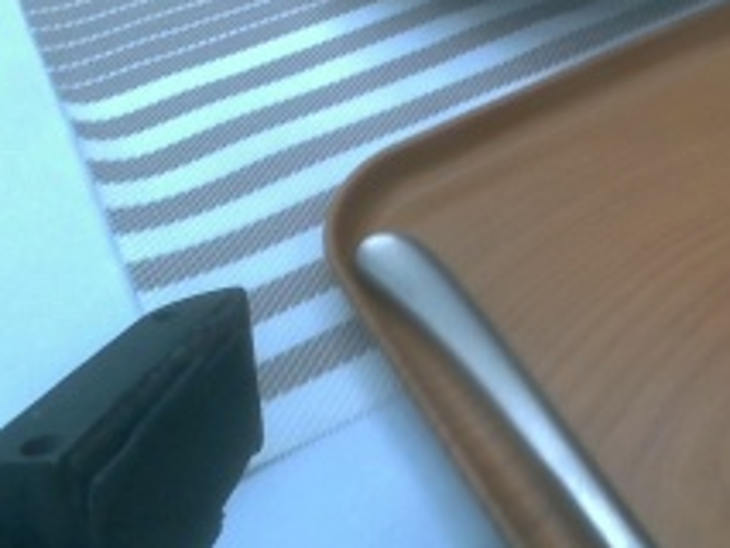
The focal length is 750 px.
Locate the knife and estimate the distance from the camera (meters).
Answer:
(532,446), 0.162 meters

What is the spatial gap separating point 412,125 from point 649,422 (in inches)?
4.78

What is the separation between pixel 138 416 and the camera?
7.4 cm

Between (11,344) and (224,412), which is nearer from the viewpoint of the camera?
(224,412)

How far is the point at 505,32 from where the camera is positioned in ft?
0.851

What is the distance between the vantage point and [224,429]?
89mm

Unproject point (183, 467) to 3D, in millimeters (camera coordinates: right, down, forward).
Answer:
(-18, 20, 80)

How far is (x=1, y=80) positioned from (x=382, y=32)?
12.9 centimetres

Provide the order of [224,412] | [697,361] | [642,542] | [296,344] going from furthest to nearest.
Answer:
1. [296,344]
2. [697,361]
3. [642,542]
4. [224,412]

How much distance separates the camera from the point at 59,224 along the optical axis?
0.751 feet

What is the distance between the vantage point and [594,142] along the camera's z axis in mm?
215

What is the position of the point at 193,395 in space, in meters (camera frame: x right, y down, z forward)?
(-0.017, 0.013, 0.082)

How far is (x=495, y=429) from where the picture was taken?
168mm

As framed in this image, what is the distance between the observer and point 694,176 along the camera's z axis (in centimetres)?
20.2

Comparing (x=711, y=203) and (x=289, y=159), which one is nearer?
(x=711, y=203)

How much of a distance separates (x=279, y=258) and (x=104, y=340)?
4.7cm

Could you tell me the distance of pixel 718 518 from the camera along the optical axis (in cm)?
14.7

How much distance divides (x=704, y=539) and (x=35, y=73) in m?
0.255
